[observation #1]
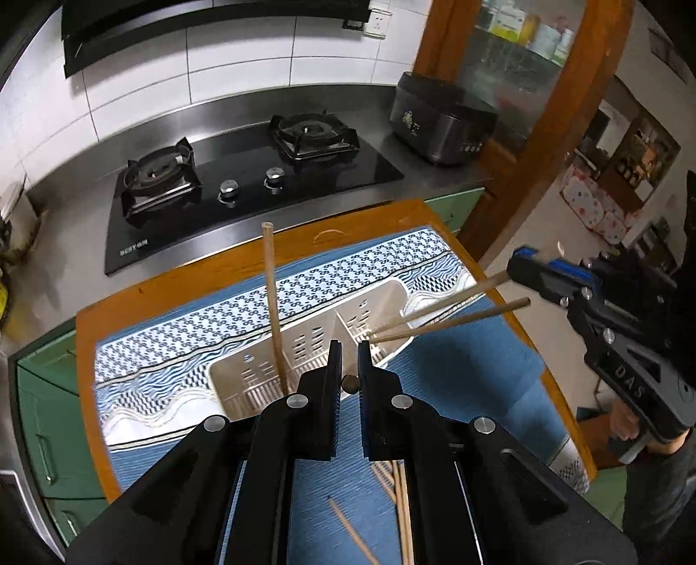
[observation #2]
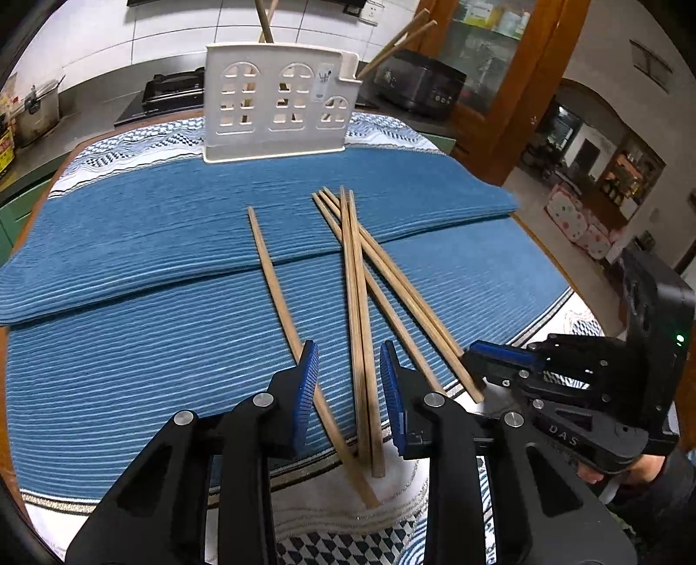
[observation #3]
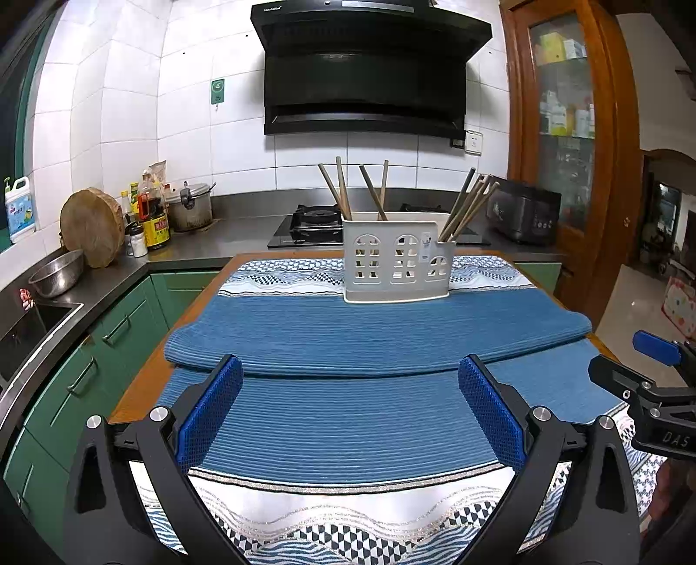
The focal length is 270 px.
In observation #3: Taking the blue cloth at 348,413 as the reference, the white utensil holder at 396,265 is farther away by 6.5 inches.
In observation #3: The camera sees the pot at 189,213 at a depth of 37.7 inches.
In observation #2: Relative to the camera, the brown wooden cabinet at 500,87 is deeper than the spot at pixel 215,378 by 21.0 inches.
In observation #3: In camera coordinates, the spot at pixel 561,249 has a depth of 33.5 inches.
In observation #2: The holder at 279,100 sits 9.4 inches from the camera.
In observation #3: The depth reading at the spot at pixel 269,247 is 31.1 inches.
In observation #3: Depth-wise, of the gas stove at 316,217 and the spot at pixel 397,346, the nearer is the spot at pixel 397,346.
